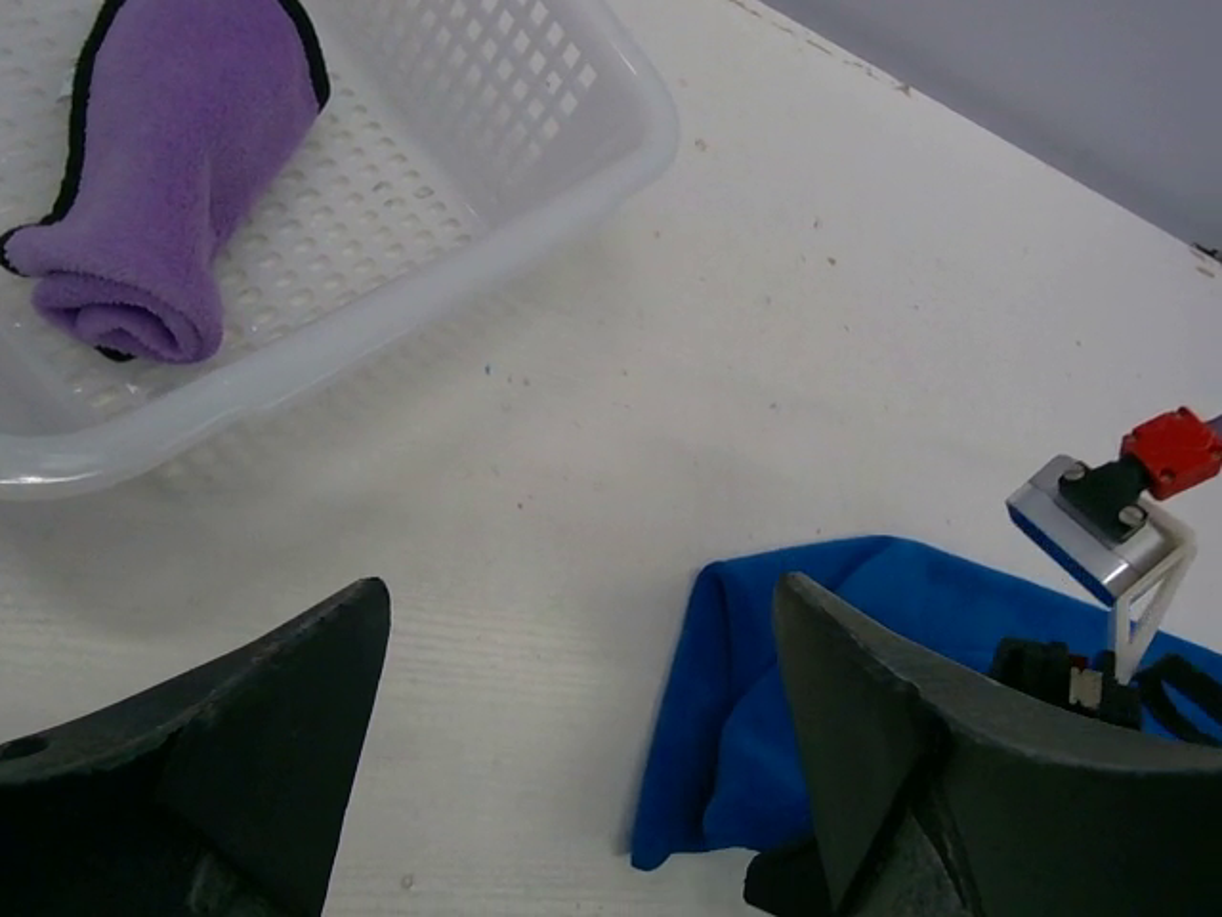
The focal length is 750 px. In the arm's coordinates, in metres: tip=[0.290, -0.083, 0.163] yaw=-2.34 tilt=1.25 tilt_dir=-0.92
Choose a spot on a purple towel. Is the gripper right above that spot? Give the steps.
Purple towel: pixel (197, 94)
Where the gripper would land: (419, 667)
Offset right in the picture ≈ -0.104 m
Offset up in the picture ≈ 0.171 m
Picture right, in the arm's axes = (cos(yaw), sin(yaw)) = (cos(-2.34), sin(-2.34)) = (-0.696, -0.718)
Picture up, in the arm's axes = (-sin(yaw), cos(yaw)) = (0.718, -0.696)
Move = offset right · picture right + offset up · picture up = -0.104 · (-0.696, -0.718) + 0.171 · (0.718, -0.696) = (0.195, -0.044) m
Goal = tip + move = (0.290, -0.083) + (0.195, -0.044) = (0.485, -0.127) m
Length of the move = √(0.195² + (-0.044)²) = 0.200 m
Lined up (within 0.02 m)? 0.200 ≥ 0.02, so no
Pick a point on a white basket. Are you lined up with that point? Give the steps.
White basket: pixel (485, 128)
Where the gripper would land: (419, 667)
Offset right in the picture ≈ -0.003 m
Offset up in the picture ≈ 0.227 m
Picture right, in the arm's axes = (cos(yaw), sin(yaw)) = (cos(-2.34), sin(-2.34)) = (-0.696, -0.718)
Picture up, in the arm's axes = (-sin(yaw), cos(yaw)) = (0.718, -0.696)
Move = offset right · picture right + offset up · picture up = -0.003 · (-0.696, -0.718) + 0.227 · (0.718, -0.696) = (0.165, -0.156) m
Goal = tip + move = (0.290, -0.083) + (0.165, -0.156) = (0.455, -0.239) m
Length of the move = √(0.165² + (-0.156)²) = 0.227 m
Lined up (within 0.02 m)? 0.227 ≥ 0.02, so no
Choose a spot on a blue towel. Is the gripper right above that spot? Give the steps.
Blue towel: pixel (722, 784)
Where the gripper would land: (419, 667)
Offset right in the picture ≈ 0.125 m
Offset up in the picture ≈ -0.042 m
Picture right, in the arm's axes = (cos(yaw), sin(yaw)) = (cos(-2.34), sin(-2.34)) = (-0.696, -0.718)
Picture up, in the arm's axes = (-sin(yaw), cos(yaw)) = (0.718, -0.696)
Move = offset right · picture right + offset up · picture up = 0.125 · (-0.696, -0.718) + (-0.042) · (0.718, -0.696) = (-0.117, -0.061) m
Goal = tip + move = (0.290, -0.083) + (-0.117, -0.061) = (0.173, -0.144) m
Length of the move = √((-0.117)² + (-0.061)²) = 0.132 m
Lined up (within 0.02 m)? 0.132 ≥ 0.02, so no
